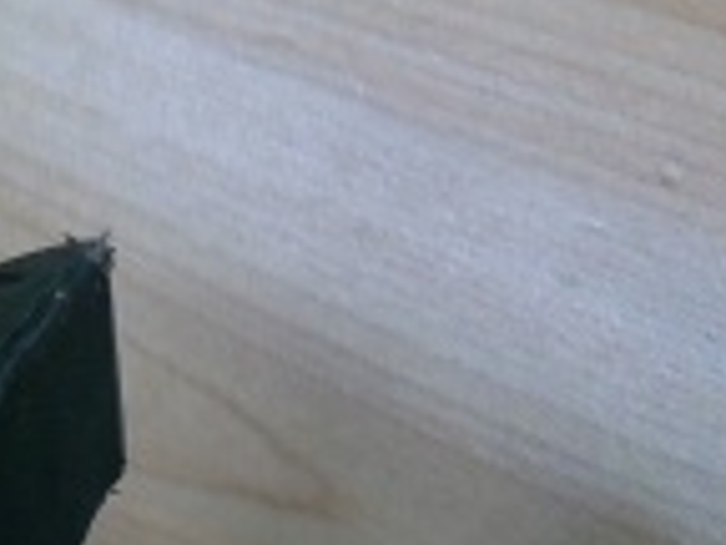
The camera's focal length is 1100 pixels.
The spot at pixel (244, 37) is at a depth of 5.8 inches.
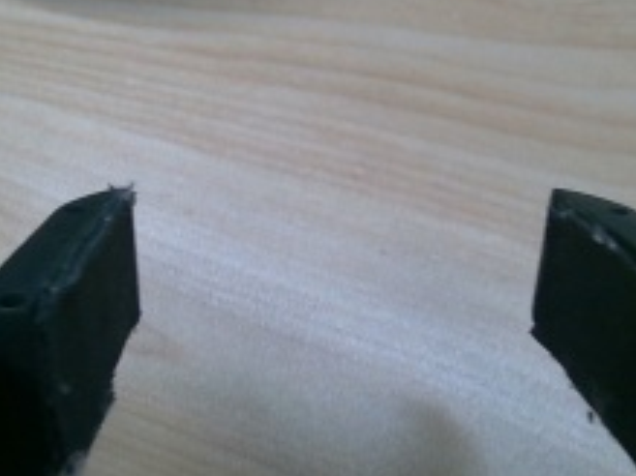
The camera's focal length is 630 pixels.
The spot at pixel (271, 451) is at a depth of 4.7 inches.
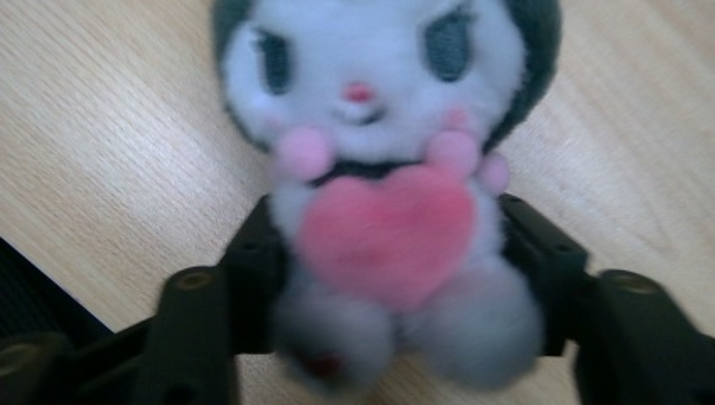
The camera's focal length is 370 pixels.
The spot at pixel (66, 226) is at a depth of 4.3 inches.
